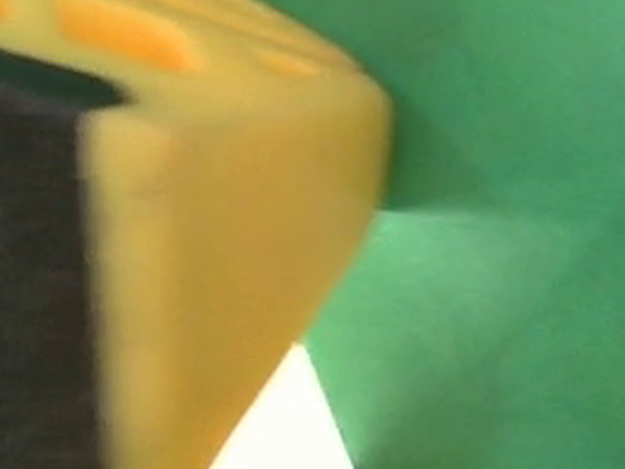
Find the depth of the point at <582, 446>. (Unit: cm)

8.2 centimetres

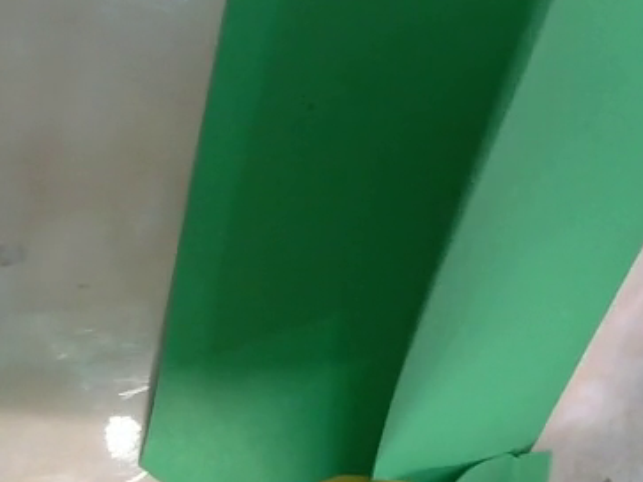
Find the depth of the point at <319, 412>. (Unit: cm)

10.5 centimetres

